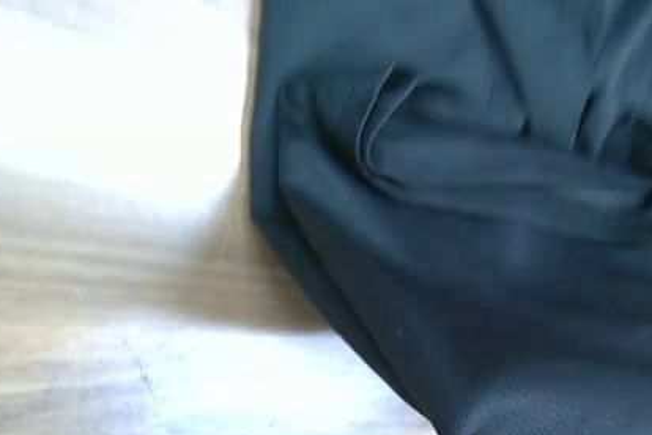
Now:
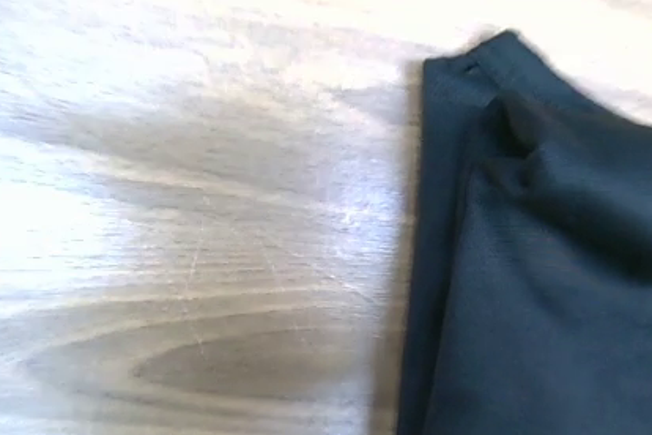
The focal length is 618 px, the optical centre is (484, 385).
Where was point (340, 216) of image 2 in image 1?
out of view
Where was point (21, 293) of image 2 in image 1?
out of view
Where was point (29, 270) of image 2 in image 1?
out of view
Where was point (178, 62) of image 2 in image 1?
out of view
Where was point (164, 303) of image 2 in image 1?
out of view
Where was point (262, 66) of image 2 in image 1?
out of view
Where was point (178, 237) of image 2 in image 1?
out of view
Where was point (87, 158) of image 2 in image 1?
out of view
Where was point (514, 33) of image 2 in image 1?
out of view
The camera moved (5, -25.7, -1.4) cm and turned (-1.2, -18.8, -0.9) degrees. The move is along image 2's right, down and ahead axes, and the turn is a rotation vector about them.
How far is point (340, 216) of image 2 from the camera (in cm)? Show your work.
In image 1: out of view, so can't triangulate
Estimated depth ≈ 16.9 cm
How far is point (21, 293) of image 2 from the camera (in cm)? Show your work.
In image 1: out of view, so can't triangulate
Estimated depth ≈ 14.3 cm
